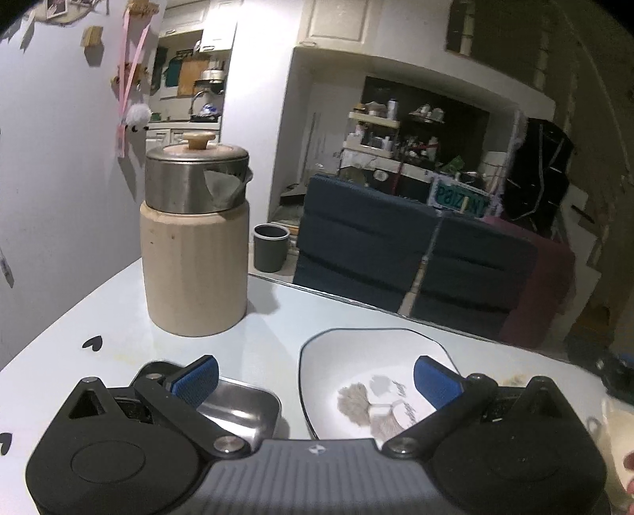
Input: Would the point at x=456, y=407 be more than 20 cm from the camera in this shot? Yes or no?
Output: No
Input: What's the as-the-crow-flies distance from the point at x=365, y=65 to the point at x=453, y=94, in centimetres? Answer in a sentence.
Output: The straight-line distance between the point at x=365, y=65 and the point at x=453, y=94 is 65.1 cm.
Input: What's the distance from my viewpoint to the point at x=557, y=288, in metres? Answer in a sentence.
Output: The point at x=557, y=288 appears at a camera distance of 1.526 m.
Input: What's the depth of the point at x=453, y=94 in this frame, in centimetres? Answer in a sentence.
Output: In camera coordinates, the point at x=453, y=94 has a depth of 159.5 cm.
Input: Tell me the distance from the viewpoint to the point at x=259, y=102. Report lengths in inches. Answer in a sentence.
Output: The camera is separated from the point at x=259, y=102 by 62.6 in.
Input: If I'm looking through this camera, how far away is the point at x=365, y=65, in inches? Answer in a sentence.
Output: From where the picture was taken, the point at x=365, y=65 is about 60.6 in away.
